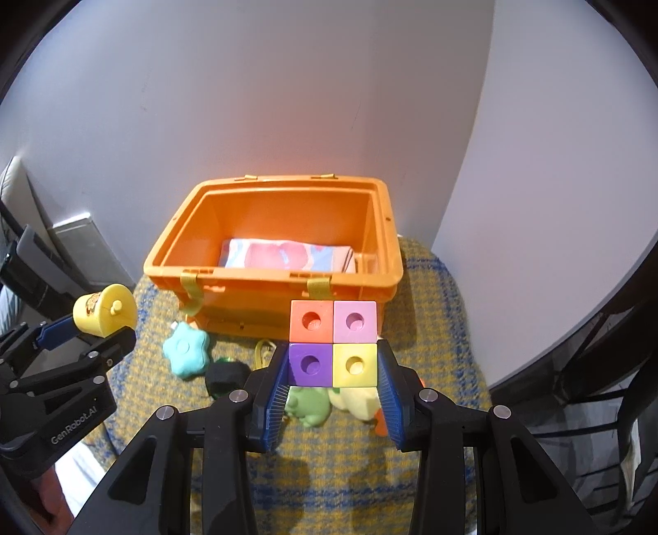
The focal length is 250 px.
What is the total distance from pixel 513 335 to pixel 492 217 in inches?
7.19

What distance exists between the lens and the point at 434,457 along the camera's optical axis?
0.047 metres

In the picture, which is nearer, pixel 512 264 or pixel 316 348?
pixel 316 348

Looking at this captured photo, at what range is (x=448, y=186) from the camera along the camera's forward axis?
0.395 meters

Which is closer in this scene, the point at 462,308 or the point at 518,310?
the point at 518,310

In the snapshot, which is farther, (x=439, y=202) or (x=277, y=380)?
(x=439, y=202)

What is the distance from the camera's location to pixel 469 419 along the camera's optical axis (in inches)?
2.41

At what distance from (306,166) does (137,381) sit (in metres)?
0.452

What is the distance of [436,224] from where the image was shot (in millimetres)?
472

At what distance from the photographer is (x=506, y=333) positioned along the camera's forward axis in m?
0.278

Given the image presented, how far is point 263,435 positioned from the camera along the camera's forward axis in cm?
6.1

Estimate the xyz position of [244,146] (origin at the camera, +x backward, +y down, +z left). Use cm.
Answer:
(-39.8, -23.9, 16.3)

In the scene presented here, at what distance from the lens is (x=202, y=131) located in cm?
37.5

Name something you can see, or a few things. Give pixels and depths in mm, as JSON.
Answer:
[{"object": "open orange bin", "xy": [275, 247], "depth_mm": 437}, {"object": "green frog toy", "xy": [308, 405], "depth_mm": 263}, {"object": "teal star toy", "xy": [186, 349], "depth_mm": 288}]

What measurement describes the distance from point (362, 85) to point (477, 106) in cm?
17.7

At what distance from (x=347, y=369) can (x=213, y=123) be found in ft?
1.543

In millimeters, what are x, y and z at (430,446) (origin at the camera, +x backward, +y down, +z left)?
(-51, 45, -26)

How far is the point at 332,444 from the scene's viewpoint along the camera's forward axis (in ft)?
0.788
